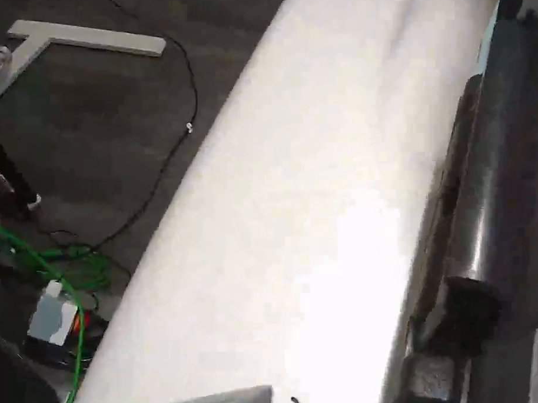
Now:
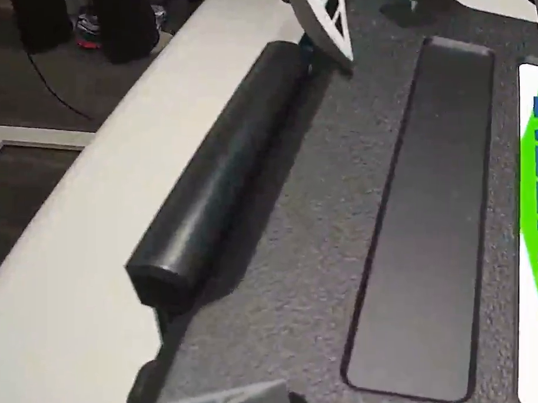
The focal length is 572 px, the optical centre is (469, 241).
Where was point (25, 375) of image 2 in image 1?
[219, 326]
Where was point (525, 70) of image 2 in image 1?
out of view
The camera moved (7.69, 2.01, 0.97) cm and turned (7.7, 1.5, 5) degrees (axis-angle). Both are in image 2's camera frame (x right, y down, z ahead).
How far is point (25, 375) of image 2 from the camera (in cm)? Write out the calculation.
In image 1: (219, 326)
Lens distortion: too large to triangulate
Estimated depth ≈ 21.3 cm
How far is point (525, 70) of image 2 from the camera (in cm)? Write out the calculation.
In image 1: out of view, so can't triangulate
Estimated depth ≈ 22.7 cm
